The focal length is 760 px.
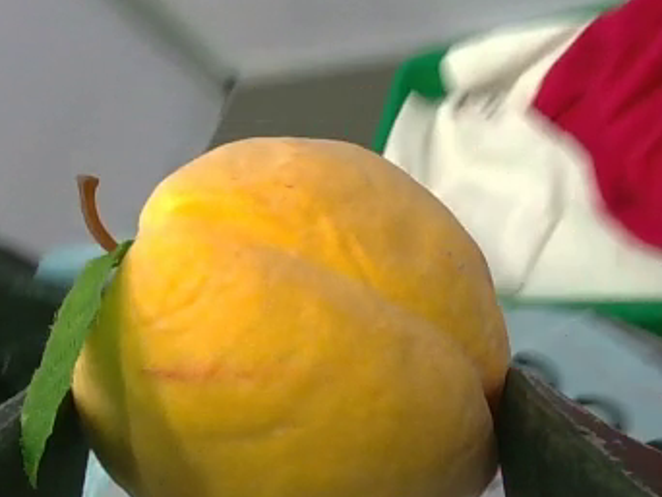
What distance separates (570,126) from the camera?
0.531 m

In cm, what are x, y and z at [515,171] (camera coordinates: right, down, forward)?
(13.0, -5.4, 54.1)

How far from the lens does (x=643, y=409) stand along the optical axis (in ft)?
0.867

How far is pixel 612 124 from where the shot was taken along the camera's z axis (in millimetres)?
490

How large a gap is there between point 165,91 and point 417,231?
34.05 inches

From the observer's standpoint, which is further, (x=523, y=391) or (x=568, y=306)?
(x=568, y=306)

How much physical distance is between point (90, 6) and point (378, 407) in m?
0.853

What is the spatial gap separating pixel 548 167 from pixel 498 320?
407mm

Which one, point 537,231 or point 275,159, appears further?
point 537,231

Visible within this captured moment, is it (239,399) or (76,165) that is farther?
(76,165)

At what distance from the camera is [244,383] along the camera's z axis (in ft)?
0.359

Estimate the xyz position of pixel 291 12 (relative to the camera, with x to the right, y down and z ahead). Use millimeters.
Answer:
(-42, -249, 812)

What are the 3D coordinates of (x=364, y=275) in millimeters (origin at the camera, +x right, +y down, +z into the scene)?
(5, 4, 119)

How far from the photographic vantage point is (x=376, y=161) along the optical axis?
13.6 centimetres

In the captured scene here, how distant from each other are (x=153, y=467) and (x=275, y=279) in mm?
35

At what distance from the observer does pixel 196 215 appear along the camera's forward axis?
0.120 meters

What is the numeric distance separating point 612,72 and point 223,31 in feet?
1.715

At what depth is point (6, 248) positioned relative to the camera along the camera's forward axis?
0.294m

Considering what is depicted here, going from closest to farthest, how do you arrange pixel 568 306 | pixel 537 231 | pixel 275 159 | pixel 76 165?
pixel 275 159
pixel 568 306
pixel 537 231
pixel 76 165

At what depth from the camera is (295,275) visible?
0.114m

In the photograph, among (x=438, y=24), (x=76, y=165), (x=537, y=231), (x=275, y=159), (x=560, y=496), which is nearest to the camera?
(x=560, y=496)

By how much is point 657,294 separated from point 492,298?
336 mm

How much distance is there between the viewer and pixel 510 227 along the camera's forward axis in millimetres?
526
